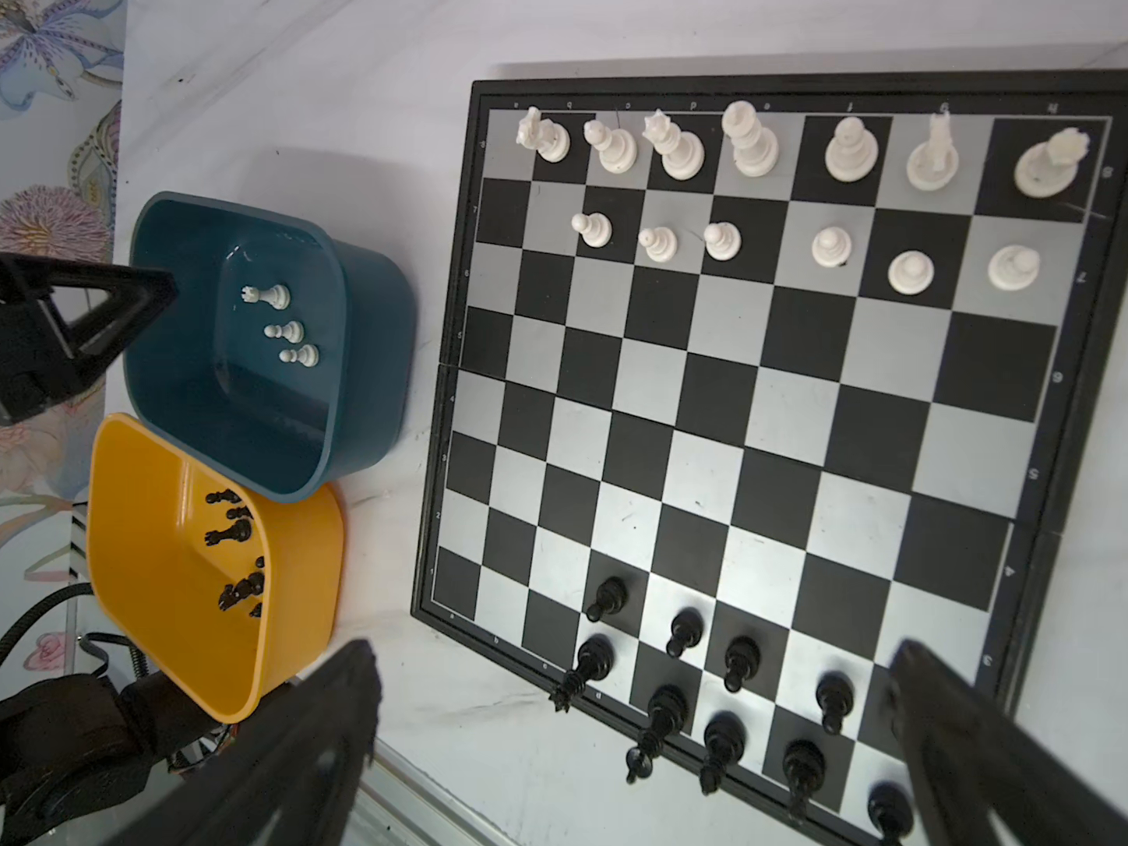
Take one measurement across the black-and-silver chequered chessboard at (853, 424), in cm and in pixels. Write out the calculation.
Real size ~ 31.3 cm
Opposite edges: (446, 322), (1073, 480)
Size in the image = sqrt((1073 - 446)**2 + (480 - 322)**2) = 647 px
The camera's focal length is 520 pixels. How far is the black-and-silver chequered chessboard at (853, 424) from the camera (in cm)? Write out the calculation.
Depth = focal length * real size / size in the image = 520 * 31.3 / 647 = 25.2 cm
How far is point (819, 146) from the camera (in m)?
0.230
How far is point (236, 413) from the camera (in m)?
0.429
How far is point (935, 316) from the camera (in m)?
0.213
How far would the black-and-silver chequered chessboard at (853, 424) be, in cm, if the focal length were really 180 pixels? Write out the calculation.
Depth = focal length * real size / size in the image = 180 * 31.3 / 647 = 8.7 cm
